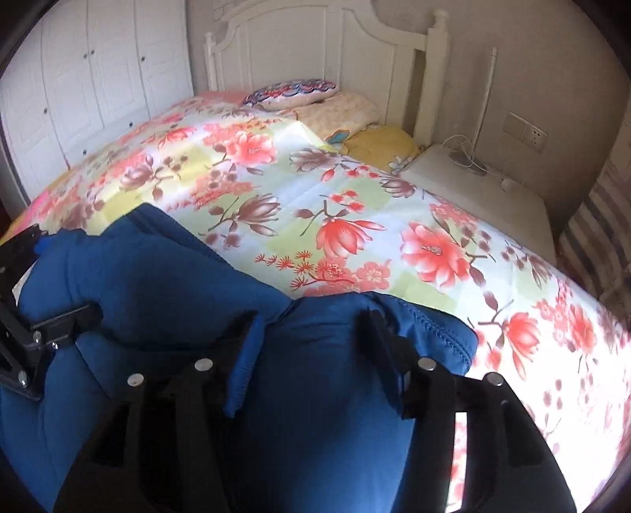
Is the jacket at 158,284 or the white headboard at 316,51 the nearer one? jacket
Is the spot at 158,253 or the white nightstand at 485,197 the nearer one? spot at 158,253
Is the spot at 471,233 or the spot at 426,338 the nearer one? spot at 426,338
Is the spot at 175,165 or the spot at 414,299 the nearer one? spot at 414,299
